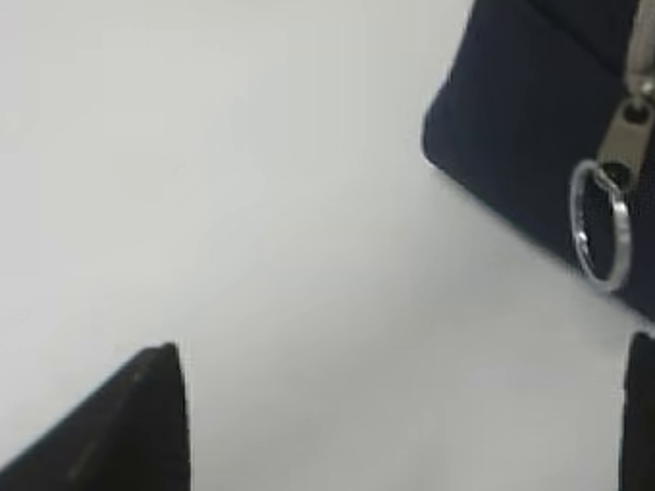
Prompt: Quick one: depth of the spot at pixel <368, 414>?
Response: 0.251 meters

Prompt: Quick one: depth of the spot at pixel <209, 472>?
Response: 0.247 meters

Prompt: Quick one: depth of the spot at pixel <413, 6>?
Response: 0.336 meters

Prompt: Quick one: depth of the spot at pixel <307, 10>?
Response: 0.340 meters

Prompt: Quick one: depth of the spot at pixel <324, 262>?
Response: 0.279 meters

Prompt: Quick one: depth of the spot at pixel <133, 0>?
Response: 0.349 meters

